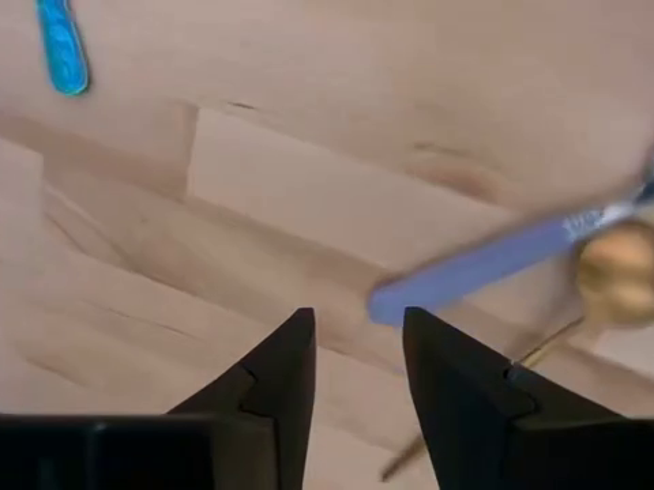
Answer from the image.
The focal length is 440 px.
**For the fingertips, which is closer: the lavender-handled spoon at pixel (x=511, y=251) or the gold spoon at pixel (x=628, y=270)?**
lavender-handled spoon

